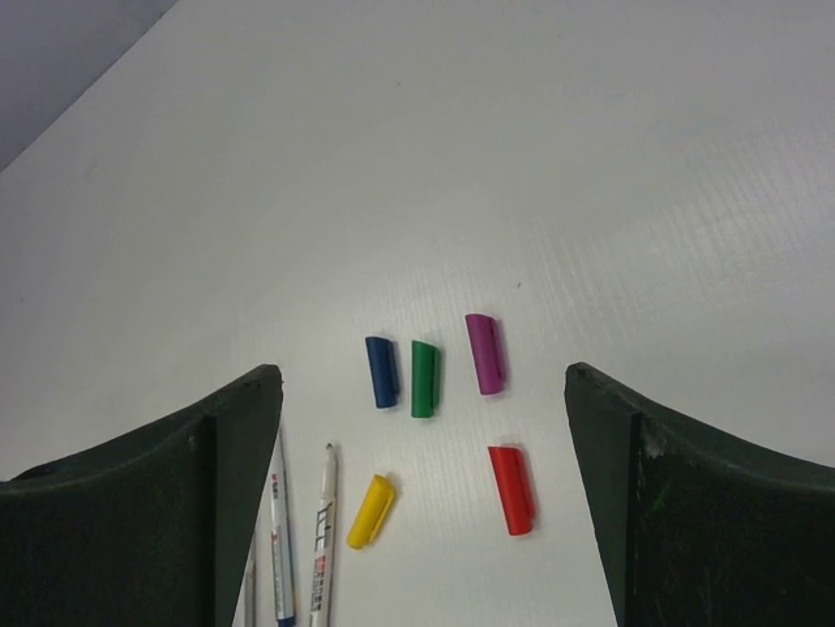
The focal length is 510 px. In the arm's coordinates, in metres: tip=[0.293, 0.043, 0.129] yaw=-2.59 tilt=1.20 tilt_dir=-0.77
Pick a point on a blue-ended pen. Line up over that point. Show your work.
Blue-ended pen: pixel (282, 561)
Where the gripper would land: (556, 400)
Gap right in the image: about -0.174 m
Gap up in the image: about -0.089 m
Image right, in the arm's axes = (cos(yaw), sin(yaw)) = (cos(-2.59), sin(-2.59)) = (-0.852, -0.524)
Image up, in the arm's axes = (-sin(yaw), cos(yaw)) = (0.524, -0.852)
Move = gap right * image right + gap up * image up = -0.174 * (-0.852, -0.524) + (-0.089) * (0.524, -0.852) = (0.102, 0.167) m
Goal = tip + move = (0.293, 0.043) + (0.102, 0.167) = (0.395, 0.210) m
Length of the move = sqrt(0.102^2 + 0.167^2) = 0.196 m
Already lined up (within 0.02 m)? 0.196 >= 0.02, so no
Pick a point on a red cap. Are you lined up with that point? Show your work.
Red cap: pixel (509, 463)
Where the gripper would land: (556, 400)
Gap right in the image: about -0.023 m
Gap up in the image: about -0.029 m
Image right, in the arm's axes = (cos(yaw), sin(yaw)) = (cos(-2.59), sin(-2.59)) = (-0.852, -0.524)
Image up, in the arm's axes = (-sin(yaw), cos(yaw)) = (0.524, -0.852)
Move = gap right * image right + gap up * image up = -0.023 * (-0.852, -0.524) + (-0.029) * (0.524, -0.852) = (0.004, 0.037) m
Goal = tip + move = (0.293, 0.043) + (0.004, 0.037) = (0.297, 0.080) m
Length of the move = sqrt(0.004^2 + 0.037^2) = 0.037 m
Lined up (within 0.02 m)? 0.037 >= 0.02, so no
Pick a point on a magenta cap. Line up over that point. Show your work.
Magenta cap: pixel (483, 329)
Where the gripper would land: (556, 400)
Gap right in the image: about -0.032 m
Gap up in the image: about 0.036 m
Image right, in the arm's axes = (cos(yaw), sin(yaw)) = (cos(-2.59), sin(-2.59)) = (-0.852, -0.524)
Image up, in the arm's axes = (-sin(yaw), cos(yaw)) = (0.524, -0.852)
Move = gap right * image right + gap up * image up = -0.032 * (-0.852, -0.524) + 0.036 * (0.524, -0.852) = (0.046, -0.014) m
Goal = tip + move = (0.293, 0.043) + (0.046, -0.014) = (0.339, 0.029) m
Length of the move = sqrt(0.046^2 + (-0.014)^2) = 0.048 m
Already lined up (within 0.02 m)? 0.048 >= 0.02, so no
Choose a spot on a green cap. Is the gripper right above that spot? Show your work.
Green cap: pixel (424, 353)
Where the gripper would land: (556, 400)
Gap right in the image: about -0.068 m
Gap up in the image: about 0.028 m
Image right, in the arm's axes = (cos(yaw), sin(yaw)) = (cos(-2.59), sin(-2.59)) = (-0.852, -0.524)
Image up, in the arm's axes = (-sin(yaw), cos(yaw)) = (0.524, -0.852)
Move = gap right * image right + gap up * image up = -0.068 * (-0.852, -0.524) + 0.028 * (0.524, -0.852) = (0.073, 0.012) m
Goal = tip + move = (0.293, 0.043) + (0.073, 0.012) = (0.366, 0.055) m
Length of the move = sqrt(0.073^2 + 0.012^2) = 0.074 m
Lined up (within 0.02 m)? 0.074 >= 0.02, so no
